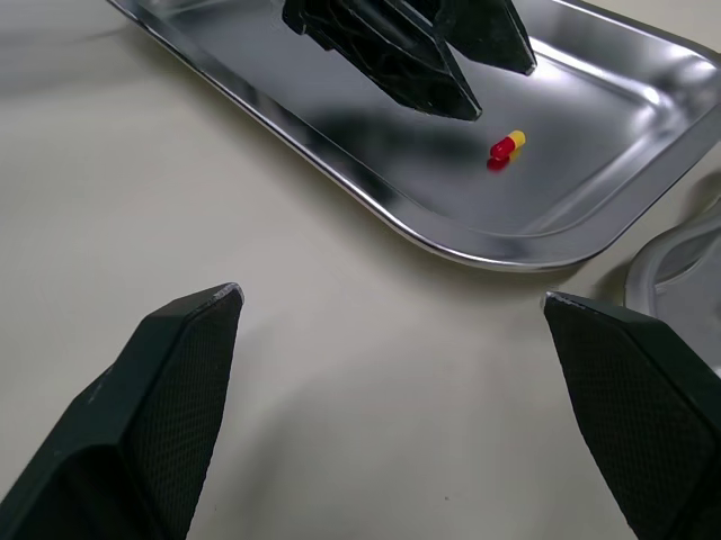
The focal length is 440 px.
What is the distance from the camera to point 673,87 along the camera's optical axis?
22.7 cm

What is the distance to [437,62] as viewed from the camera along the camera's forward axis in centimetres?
15.8

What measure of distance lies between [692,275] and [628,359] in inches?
3.97

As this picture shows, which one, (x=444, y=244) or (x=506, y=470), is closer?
(x=506, y=470)

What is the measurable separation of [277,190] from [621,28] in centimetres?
21.6

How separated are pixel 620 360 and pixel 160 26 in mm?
247

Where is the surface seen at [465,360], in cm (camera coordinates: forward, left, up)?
(12.8, -3.1, -2.6)

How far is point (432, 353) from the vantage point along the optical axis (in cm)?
13.0

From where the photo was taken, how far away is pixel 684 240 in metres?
0.138

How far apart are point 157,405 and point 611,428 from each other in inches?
2.93

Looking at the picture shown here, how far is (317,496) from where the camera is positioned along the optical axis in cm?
10.4

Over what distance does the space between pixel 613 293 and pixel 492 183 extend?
6.5 cm

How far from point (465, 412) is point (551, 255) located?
0.051 meters

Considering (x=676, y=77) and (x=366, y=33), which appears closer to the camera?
(x=366, y=33)

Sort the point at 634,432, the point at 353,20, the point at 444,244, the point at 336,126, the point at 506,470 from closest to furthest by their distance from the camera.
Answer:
the point at 634,432 → the point at 506,470 → the point at 444,244 → the point at 353,20 → the point at 336,126

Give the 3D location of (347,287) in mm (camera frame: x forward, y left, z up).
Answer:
(144, 4, -5)

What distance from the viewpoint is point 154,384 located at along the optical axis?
2.43 inches

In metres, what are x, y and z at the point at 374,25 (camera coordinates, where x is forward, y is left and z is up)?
(0.158, -0.005, 0.090)

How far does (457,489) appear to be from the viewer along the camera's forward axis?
10.6 centimetres

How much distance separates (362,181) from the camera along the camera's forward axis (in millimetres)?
149

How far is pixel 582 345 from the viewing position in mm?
85

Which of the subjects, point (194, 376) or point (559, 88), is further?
point (559, 88)

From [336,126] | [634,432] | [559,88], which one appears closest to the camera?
[634,432]
